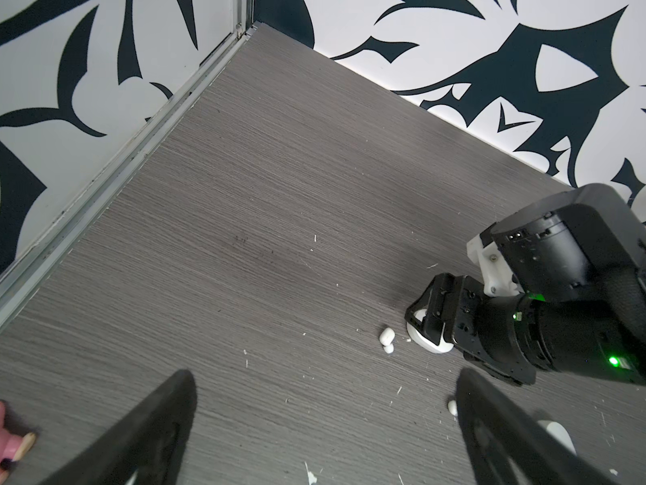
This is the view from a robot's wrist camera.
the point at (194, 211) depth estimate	13.8 inches.
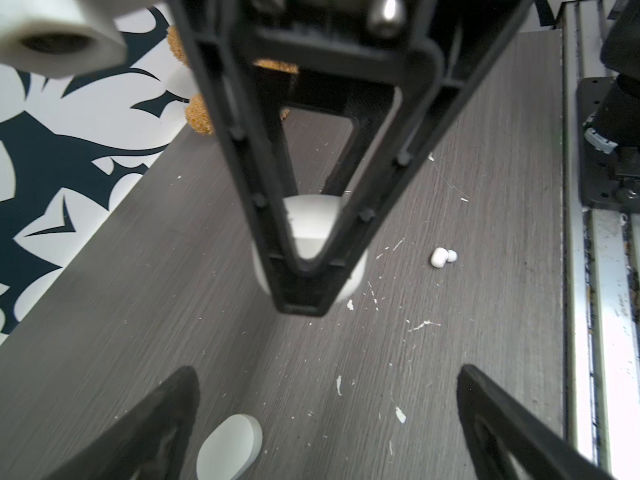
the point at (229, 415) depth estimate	11.3 inches.
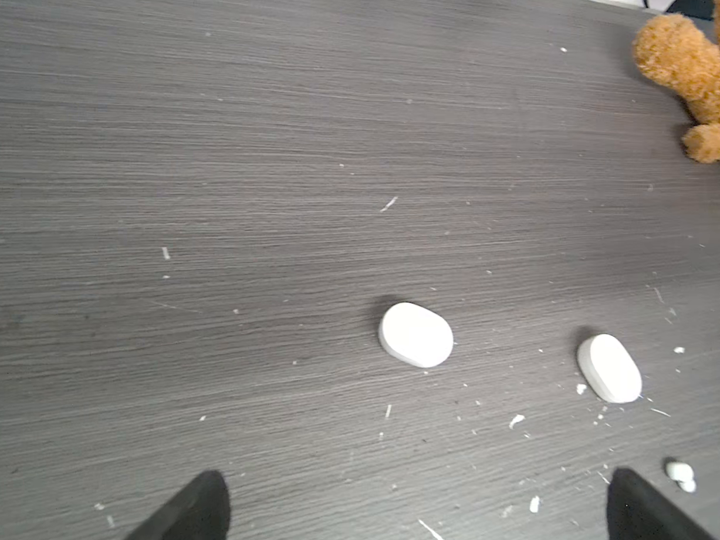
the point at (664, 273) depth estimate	16.0 inches.
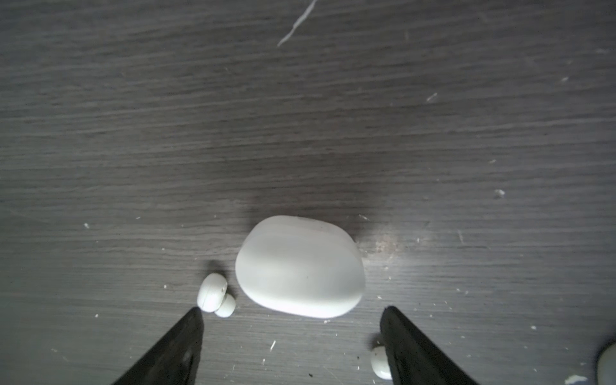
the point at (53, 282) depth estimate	6.0 inches.
